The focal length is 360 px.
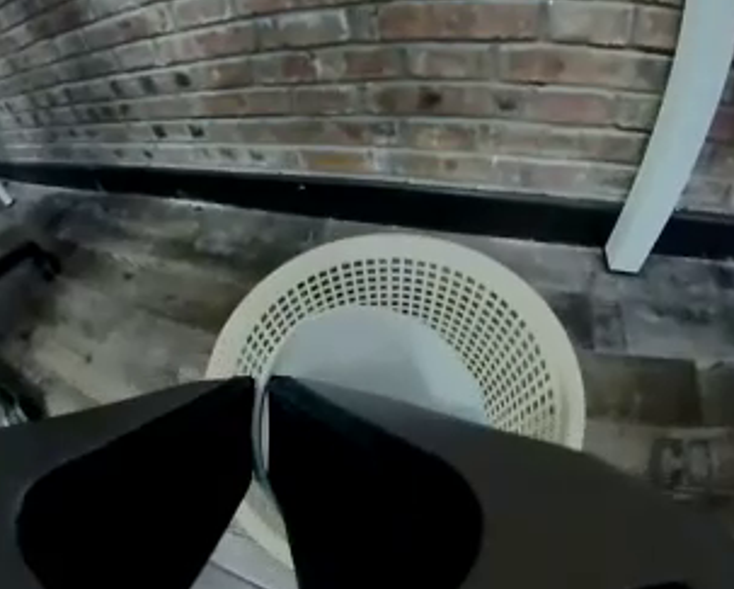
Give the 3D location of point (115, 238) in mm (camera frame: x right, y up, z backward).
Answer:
(-587, 109, -724)

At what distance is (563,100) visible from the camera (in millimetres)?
446

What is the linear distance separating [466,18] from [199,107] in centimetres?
48.0

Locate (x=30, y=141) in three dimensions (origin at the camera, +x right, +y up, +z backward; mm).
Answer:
(-1039, 433, -760)

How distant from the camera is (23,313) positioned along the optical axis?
23.85 inches

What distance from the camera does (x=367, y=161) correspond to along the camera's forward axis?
598 mm

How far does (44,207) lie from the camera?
2.711 ft

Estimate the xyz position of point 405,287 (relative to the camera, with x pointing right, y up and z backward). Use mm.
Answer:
(34, 6, -336)

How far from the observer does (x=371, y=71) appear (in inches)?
18.22

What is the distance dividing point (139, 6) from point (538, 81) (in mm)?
635

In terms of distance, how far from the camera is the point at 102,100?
58.1 centimetres

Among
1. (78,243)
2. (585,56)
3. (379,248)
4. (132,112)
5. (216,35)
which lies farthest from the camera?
(78,243)

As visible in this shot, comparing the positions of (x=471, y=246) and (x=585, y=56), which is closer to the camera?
(x=585, y=56)

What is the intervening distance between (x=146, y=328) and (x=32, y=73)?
28.45 inches

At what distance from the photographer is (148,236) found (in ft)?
2.364

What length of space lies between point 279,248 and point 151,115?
39.4 centimetres

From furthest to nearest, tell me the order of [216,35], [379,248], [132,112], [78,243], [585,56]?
[78,243], [132,112], [216,35], [585,56], [379,248]

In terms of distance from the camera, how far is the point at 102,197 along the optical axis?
2.698 feet

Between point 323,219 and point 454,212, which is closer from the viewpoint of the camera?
point 454,212

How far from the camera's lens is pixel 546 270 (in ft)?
2.013

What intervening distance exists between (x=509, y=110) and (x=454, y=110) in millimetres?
78

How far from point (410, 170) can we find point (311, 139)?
0.177 metres

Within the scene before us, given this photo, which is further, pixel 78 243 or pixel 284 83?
pixel 78 243
